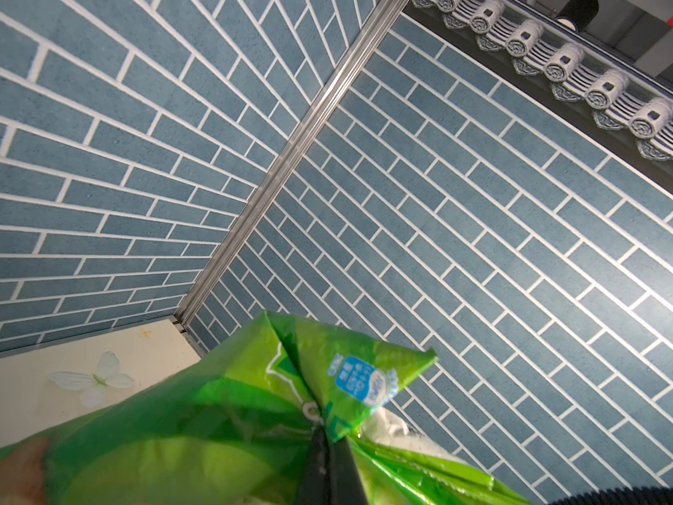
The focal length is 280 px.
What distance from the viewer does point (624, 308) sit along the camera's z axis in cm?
48.3

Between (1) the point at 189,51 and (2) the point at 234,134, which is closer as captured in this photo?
(1) the point at 189,51

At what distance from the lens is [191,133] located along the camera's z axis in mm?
436

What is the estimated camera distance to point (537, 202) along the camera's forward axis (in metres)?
0.52

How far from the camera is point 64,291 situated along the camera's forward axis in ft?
1.39

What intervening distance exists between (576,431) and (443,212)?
437mm

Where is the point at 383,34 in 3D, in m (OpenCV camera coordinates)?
(0.092, -0.405, 0.605)

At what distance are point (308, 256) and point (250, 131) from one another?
10.56 inches

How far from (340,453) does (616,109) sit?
667 millimetres

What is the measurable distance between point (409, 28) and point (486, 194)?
34.2cm

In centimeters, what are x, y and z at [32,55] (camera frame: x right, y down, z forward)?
(-27.6, -16.7, 26.2)

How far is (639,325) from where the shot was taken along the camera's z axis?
1.565 feet

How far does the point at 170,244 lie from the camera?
55.0 centimetres

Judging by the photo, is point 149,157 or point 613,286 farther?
point 613,286

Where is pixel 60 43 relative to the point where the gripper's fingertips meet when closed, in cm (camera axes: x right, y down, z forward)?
(-25.4, -24.1, 18.2)

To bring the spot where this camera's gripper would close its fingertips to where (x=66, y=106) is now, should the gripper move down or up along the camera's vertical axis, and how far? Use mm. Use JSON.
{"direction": "up", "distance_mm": 202}

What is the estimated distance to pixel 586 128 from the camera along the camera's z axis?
0.50m

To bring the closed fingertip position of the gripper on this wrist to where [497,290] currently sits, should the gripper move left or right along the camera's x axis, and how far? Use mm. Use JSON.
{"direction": "right", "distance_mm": 307}

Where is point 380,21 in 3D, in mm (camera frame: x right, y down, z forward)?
(83, -420, 593)

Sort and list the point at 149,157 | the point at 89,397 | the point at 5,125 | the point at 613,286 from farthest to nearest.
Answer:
the point at 613,286, the point at 89,397, the point at 149,157, the point at 5,125

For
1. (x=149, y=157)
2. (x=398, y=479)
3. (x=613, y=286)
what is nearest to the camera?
(x=398, y=479)

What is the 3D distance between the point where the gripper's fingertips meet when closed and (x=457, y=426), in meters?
0.59

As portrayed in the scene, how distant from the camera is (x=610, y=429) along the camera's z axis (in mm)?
484

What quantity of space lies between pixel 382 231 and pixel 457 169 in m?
0.18

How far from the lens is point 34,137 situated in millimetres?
295

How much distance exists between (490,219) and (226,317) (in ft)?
2.10

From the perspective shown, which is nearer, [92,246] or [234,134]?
[92,246]
